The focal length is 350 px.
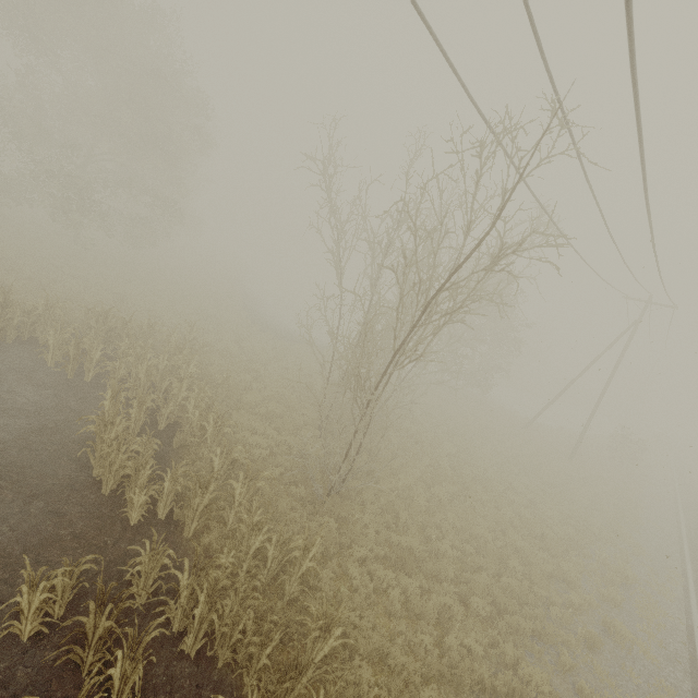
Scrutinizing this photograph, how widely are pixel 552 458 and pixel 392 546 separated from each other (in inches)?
694

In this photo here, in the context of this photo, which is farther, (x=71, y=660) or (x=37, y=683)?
(x=71, y=660)

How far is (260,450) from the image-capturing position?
11367mm

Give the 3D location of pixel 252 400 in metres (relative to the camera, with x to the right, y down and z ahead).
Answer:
(-4.01, 2.15, 14.50)

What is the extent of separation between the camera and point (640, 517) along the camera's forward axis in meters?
18.8

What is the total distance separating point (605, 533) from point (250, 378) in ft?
56.5

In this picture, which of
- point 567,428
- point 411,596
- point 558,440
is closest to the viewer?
point 411,596

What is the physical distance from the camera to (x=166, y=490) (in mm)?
8070

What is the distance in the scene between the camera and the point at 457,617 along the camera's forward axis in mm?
8320

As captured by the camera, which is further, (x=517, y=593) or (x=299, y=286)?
(x=299, y=286)

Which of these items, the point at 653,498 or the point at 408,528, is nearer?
the point at 408,528

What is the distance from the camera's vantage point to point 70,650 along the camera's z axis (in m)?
5.53

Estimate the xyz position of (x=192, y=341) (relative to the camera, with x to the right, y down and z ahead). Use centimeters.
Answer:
(-796, -36, 1775)

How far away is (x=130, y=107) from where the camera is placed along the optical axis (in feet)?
71.3

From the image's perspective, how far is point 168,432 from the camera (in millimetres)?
11367

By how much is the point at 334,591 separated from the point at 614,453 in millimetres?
29136

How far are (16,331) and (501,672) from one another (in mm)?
17954

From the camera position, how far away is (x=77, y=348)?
1180cm

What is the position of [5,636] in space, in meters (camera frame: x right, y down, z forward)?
(-5.32, 4.45, 5.41)

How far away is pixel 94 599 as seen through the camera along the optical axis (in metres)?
6.29

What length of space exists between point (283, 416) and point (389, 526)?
6348mm

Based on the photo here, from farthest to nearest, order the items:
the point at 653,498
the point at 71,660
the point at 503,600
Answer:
the point at 653,498, the point at 503,600, the point at 71,660
